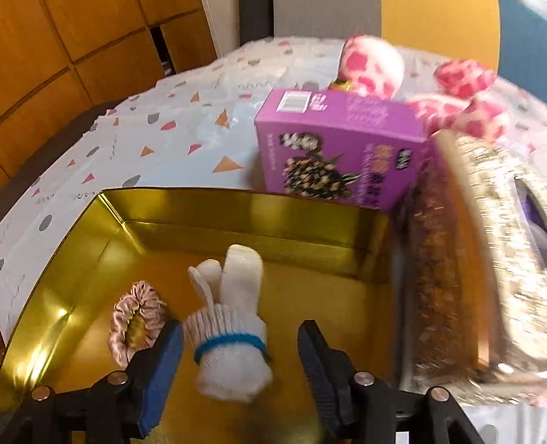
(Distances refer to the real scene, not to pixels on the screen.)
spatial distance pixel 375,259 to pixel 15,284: 17.5 inches
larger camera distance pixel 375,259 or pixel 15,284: Pixel 15,284
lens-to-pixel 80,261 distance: 8.9 inches
